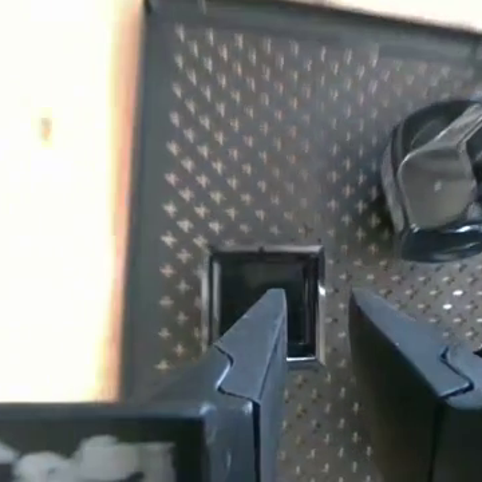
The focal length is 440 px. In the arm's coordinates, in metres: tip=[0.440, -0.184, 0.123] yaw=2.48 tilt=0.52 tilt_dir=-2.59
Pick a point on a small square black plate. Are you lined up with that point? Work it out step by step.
Small square black plate: pixel (248, 269)
Where the gripper would land: (259, 303)
Error right in the image ≈ -0.007 m
Error up in the image ≈ 0.017 m
Image right, in the arm's axes = (cos(yaw), sin(yaw)) = (cos(2.48), sin(2.48)) = (-0.789, 0.614)
Image up, in the arm's axes = (-sin(yaw), cos(yaw)) = (-0.614, -0.789)
Move = error right · image right + error up · image up = -0.007 · (-0.789, 0.614) + 0.017 · (-0.614, -0.789) = (-0.005, -0.018) m
New position = tip + move = (0.440, -0.184) + (-0.005, -0.018) = (0.435, -0.202) m
Distance to move = √((-0.005)² + (-0.018)²) = 0.019 m
Lined up (within 0.02 m)? 0.019 < 0.02, so yes
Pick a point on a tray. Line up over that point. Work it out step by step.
Tray: pixel (283, 85)
Where the gripper would land: (259, 303)
Error right in the image ≈ 0.011 m
Error up in the image ≈ 0.120 m
Image right, in the arm's axes = (cos(yaw), sin(yaw)) = (cos(2.48), sin(2.48)) = (-0.789, 0.614)
Image up, in the arm's axes = (-sin(yaw), cos(yaw)) = (-0.614, -0.789)
Move = error right · image right + error up · image up = 0.011 · (-0.789, 0.614) + 0.120 · (-0.614, -0.789) = (-0.082, -0.088) m
New position = tip + move = (0.440, -0.184) + (-0.082, -0.088) = (0.358, -0.272) m
Distance to move = √((-0.082)² + (-0.088)²) = 0.120 m
Lined up before the move (within 0.02 m)? 0.120 ≥ 0.02, so no
